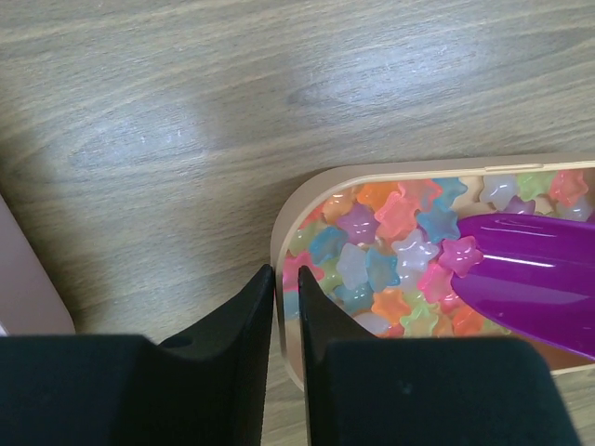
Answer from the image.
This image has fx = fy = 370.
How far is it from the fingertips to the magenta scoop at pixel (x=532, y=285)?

Looks like 11.5 cm.

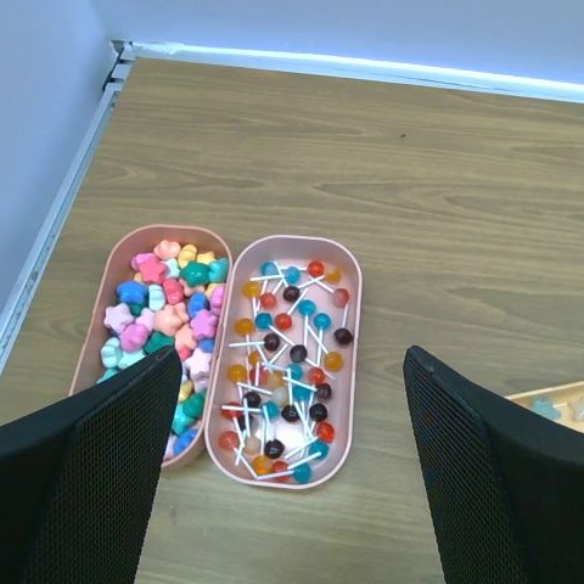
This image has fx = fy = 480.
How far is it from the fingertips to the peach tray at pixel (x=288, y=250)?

Looks like 25.9 cm.

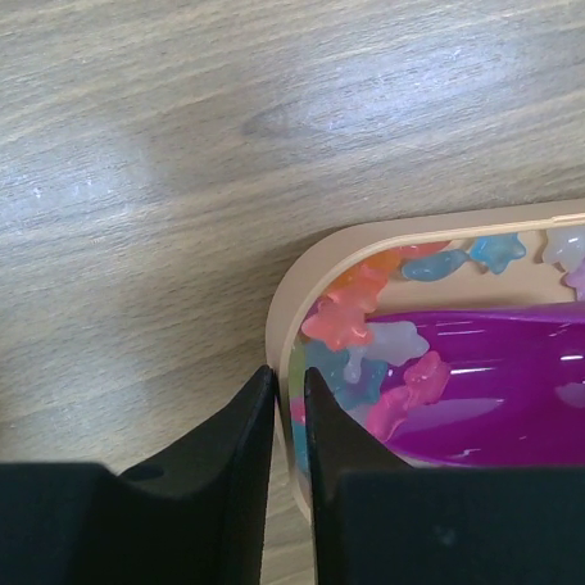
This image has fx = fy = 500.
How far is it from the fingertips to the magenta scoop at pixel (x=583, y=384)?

Looks like 10.1 cm.

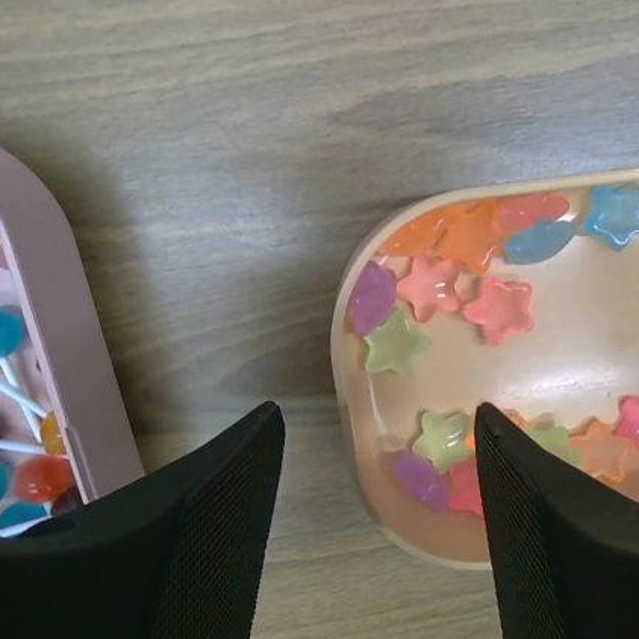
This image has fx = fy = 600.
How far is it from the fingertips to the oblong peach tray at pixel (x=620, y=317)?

Looks like 9.6 cm.

